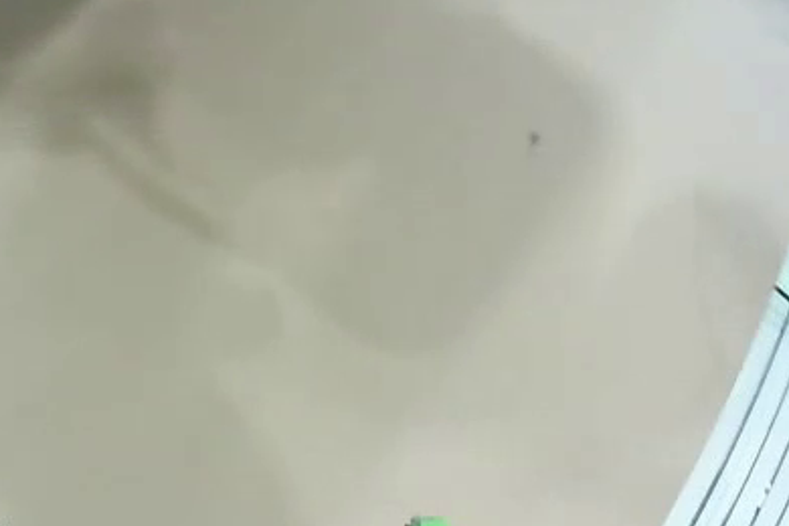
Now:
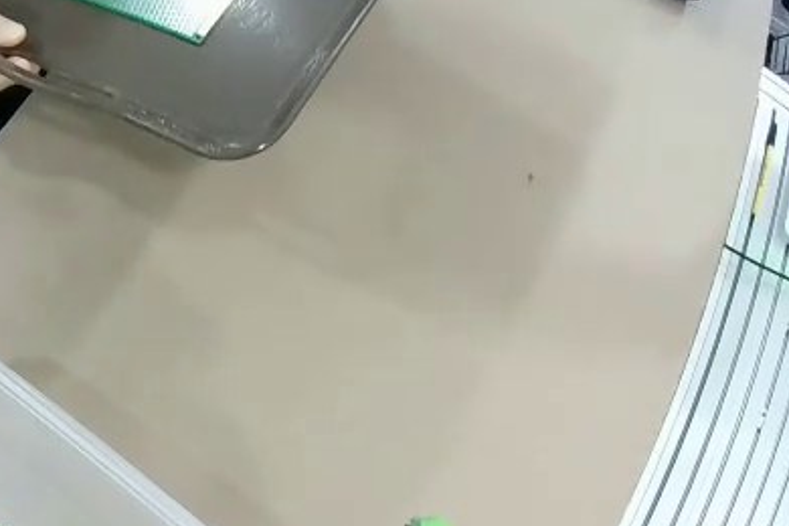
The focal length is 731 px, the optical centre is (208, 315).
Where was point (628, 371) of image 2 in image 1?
[632, 445]
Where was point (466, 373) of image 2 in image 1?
[397, 422]
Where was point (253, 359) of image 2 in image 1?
[74, 359]
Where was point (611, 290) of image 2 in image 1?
[629, 323]
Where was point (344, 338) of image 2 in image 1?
[218, 346]
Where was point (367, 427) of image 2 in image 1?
[232, 488]
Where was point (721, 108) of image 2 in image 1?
out of view
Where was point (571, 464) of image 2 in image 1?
out of view
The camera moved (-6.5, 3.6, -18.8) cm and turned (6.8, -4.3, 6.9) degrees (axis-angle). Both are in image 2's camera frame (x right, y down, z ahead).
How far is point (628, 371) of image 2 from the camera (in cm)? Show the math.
In image 1: (632, 445)
Lens distortion: too large to triangulate
Depth by eye ≈ 50.1 cm
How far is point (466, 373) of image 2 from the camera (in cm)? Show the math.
In image 1: (397, 422)
Lens distortion: too large to triangulate
Depth by eye ≈ 51.3 cm
